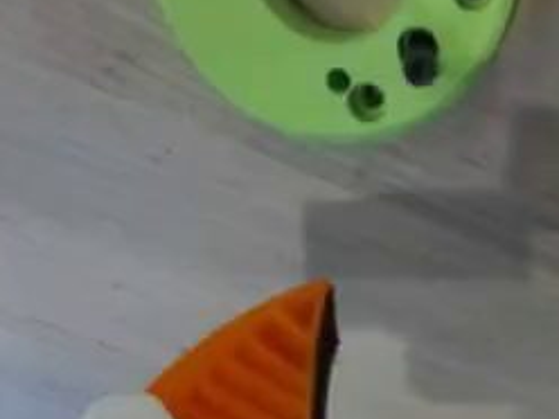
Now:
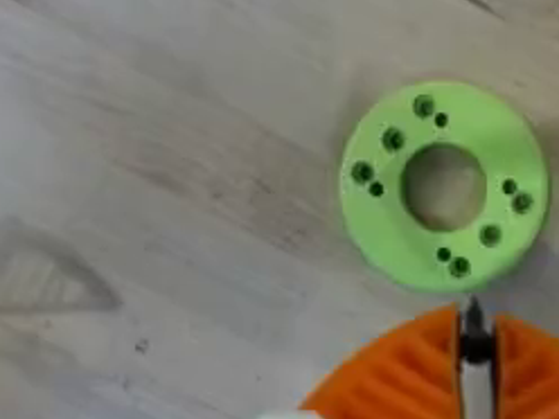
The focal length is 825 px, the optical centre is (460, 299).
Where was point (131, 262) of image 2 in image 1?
out of view
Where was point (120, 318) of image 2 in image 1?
out of view
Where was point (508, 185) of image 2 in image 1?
out of view
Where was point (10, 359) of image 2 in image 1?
out of view
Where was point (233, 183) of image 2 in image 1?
out of view
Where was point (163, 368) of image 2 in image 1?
out of view
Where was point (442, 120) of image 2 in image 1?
out of view
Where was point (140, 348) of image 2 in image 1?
out of view
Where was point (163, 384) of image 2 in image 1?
out of view
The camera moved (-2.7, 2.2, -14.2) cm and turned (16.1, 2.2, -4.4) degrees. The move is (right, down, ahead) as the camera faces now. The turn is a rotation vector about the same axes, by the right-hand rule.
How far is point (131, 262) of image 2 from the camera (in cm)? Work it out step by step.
Match in image 1: out of view, so can't triangulate
Depth by eye ≈ 38.8 cm
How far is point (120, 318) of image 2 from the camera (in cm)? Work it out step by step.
Match in image 1: out of view, so can't triangulate
Depth by eye ≈ 39.4 cm
